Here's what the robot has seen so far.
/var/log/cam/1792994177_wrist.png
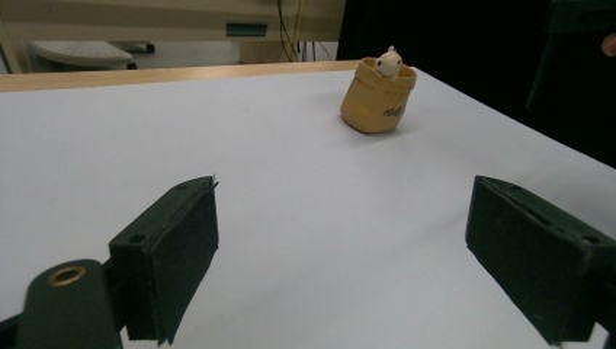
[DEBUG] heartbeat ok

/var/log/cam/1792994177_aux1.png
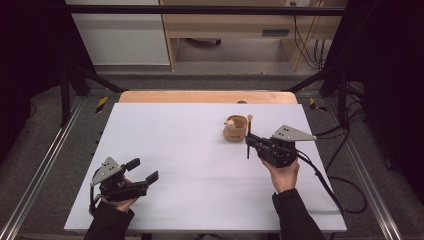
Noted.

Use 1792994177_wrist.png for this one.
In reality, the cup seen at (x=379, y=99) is 70 millimeters wide.
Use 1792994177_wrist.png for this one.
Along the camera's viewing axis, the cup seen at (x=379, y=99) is 376 millimeters out.
